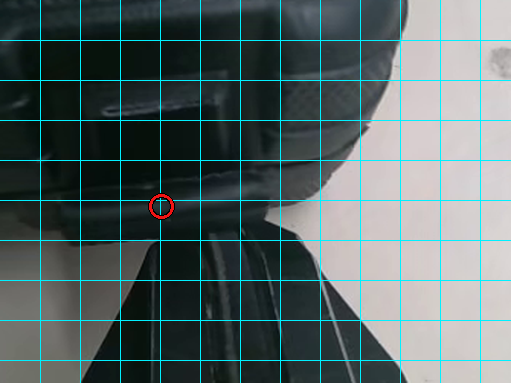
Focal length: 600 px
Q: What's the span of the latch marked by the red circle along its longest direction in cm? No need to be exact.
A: Approx. 3 cm
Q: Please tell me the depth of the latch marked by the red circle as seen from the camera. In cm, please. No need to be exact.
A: Approx. 8 cm
